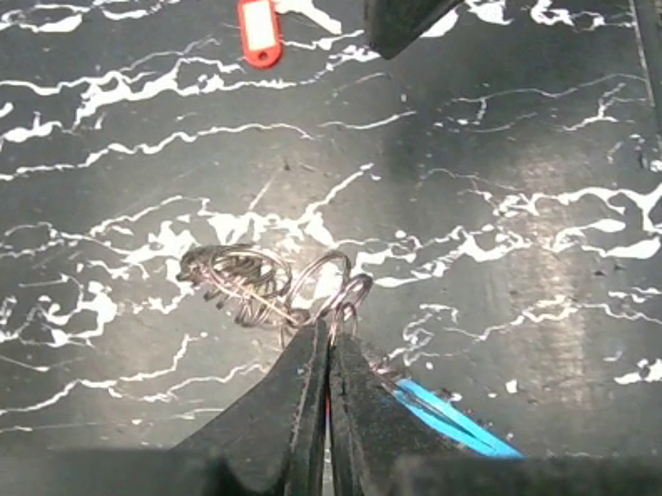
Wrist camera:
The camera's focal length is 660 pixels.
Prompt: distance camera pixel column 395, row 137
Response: 0.370 meters

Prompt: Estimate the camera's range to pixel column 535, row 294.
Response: 0.343 meters

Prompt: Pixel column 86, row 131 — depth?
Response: 0.392 meters

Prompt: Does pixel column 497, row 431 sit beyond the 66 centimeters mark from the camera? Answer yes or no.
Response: No

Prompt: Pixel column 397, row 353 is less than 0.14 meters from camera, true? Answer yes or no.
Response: No

